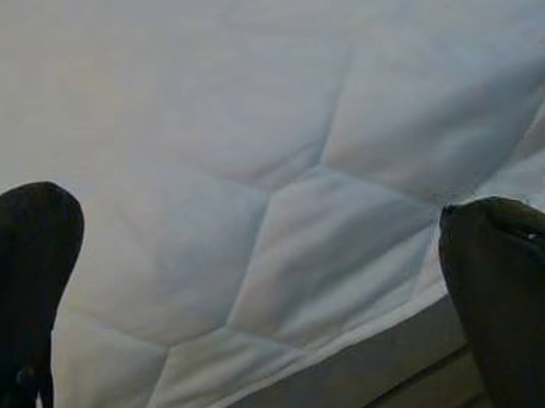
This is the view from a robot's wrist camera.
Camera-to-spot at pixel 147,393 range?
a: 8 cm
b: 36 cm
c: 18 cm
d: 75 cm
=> b
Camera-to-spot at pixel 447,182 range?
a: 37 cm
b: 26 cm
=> a
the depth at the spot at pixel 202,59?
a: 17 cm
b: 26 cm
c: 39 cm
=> c
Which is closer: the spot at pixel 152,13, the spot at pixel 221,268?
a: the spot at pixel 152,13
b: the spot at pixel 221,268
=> b
